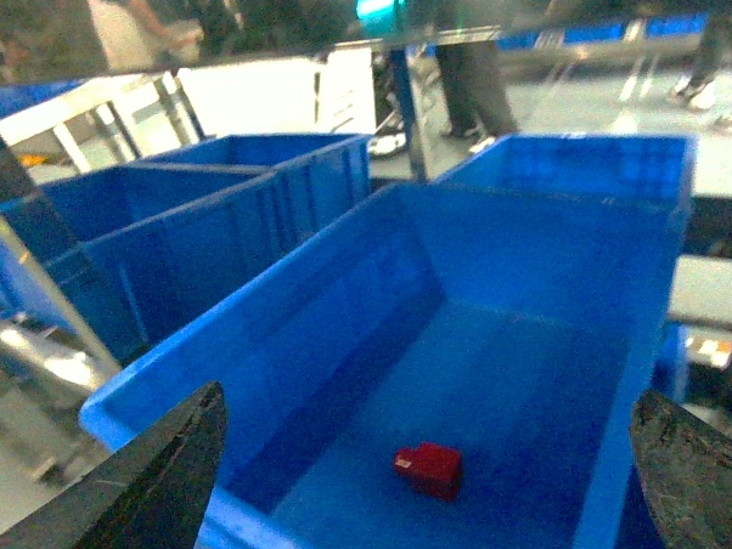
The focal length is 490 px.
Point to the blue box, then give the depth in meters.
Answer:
(290, 343), 0.485 meters

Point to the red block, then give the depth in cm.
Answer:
(432, 469), 40.5 cm

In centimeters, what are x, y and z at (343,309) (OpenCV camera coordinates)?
(-2.5, 4.0, 55.3)

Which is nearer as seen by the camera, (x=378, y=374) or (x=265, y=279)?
(x=265, y=279)

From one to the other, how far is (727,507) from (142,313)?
70.6 centimetres

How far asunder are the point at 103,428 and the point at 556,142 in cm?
86.2

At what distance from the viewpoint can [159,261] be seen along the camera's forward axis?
680 millimetres

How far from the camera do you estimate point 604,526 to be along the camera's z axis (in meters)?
0.213

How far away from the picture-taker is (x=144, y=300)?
0.674 metres

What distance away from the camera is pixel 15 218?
41.4 centimetres

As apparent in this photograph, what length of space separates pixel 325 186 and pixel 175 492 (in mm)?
963

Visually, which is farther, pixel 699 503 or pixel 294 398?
pixel 294 398

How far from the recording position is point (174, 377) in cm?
38.0

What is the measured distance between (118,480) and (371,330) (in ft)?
1.795

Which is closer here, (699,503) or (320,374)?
(699,503)

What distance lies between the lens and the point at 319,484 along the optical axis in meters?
0.443

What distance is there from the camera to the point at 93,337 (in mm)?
482

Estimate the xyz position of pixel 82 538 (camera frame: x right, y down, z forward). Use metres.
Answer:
(-0.036, 0.033, 0.061)

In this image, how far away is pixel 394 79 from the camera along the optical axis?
33.28 inches
